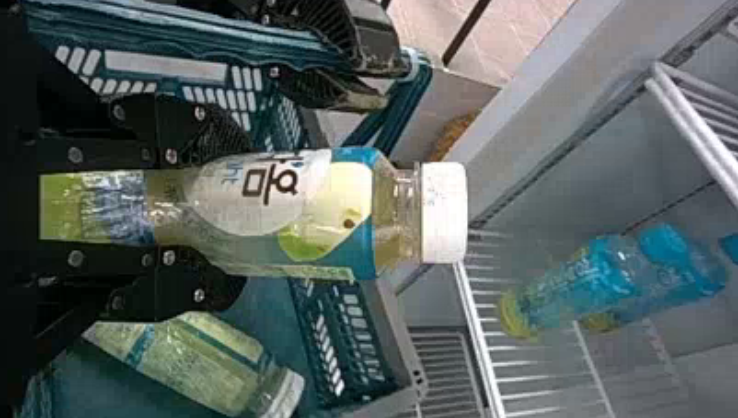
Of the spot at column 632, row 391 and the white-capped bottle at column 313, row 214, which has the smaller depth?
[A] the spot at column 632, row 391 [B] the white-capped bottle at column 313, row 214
B

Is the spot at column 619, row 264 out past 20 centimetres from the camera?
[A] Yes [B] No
A

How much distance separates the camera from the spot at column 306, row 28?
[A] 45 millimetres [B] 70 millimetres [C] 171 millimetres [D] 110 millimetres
C

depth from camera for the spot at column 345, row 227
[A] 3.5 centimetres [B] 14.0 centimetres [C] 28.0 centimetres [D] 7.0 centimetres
B

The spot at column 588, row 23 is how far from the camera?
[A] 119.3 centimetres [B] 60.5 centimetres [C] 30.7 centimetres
C

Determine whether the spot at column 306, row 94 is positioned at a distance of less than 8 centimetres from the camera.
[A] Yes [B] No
B

